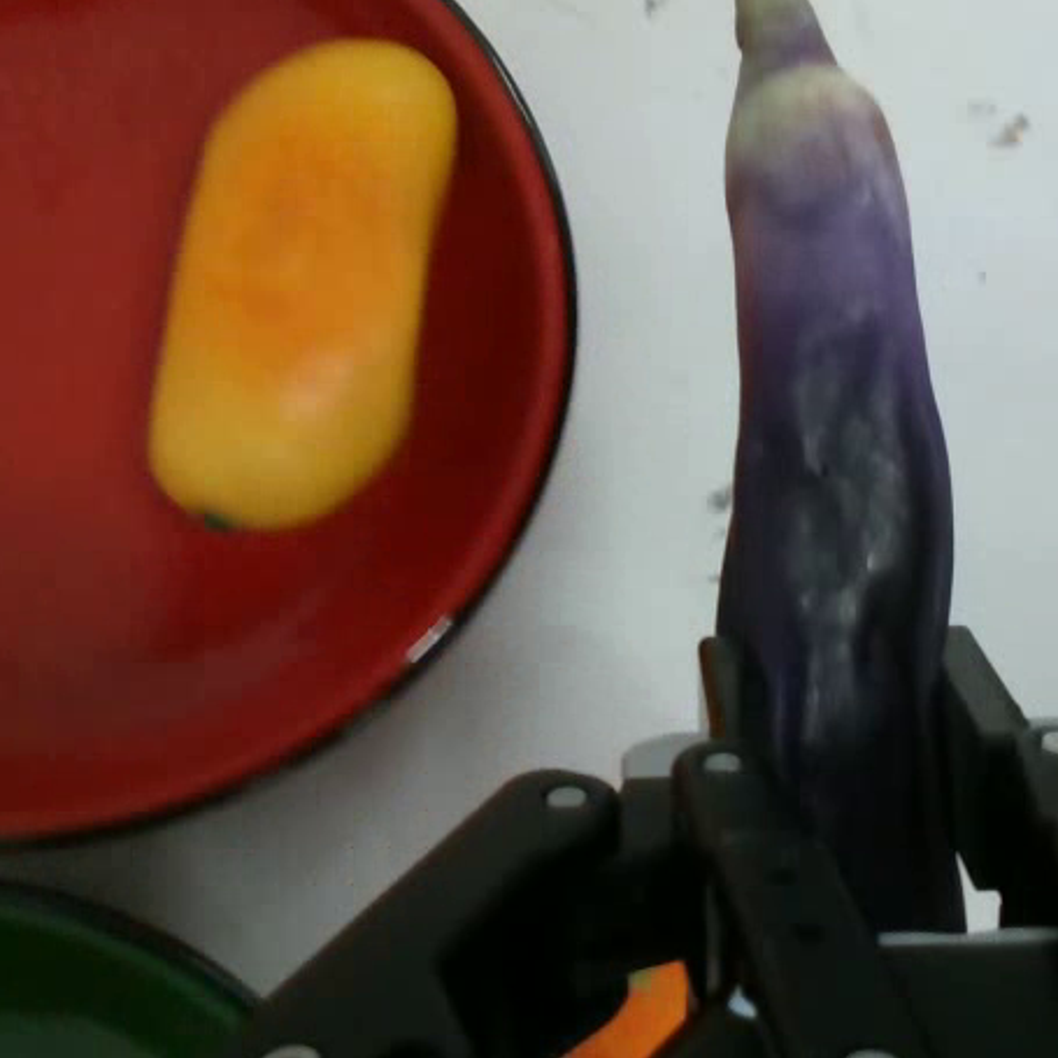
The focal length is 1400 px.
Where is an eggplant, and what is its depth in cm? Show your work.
Location: (835, 529)
Opposite edges: (736, 465), (947, 459)
Size in pixels = sqrt((947 - 736)^2 + (465 - 459)^2) = 211 px
Real size: about 2.8 cm
Depth = focal length * real size / size in pixels = 1400 * 2.8 / 211 = 18.6 cm
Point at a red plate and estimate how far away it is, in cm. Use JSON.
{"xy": [12, 694], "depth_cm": 32.5}
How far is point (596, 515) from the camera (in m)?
0.362
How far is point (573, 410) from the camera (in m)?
0.364
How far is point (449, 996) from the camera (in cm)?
11.5
